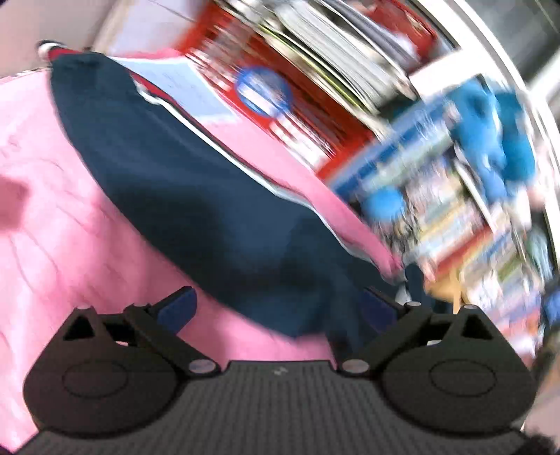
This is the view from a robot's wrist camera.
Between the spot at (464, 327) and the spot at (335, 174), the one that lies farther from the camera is the spot at (335, 174).
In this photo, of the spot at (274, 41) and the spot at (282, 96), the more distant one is the spot at (282, 96).
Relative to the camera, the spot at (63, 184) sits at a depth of 0.14 m.
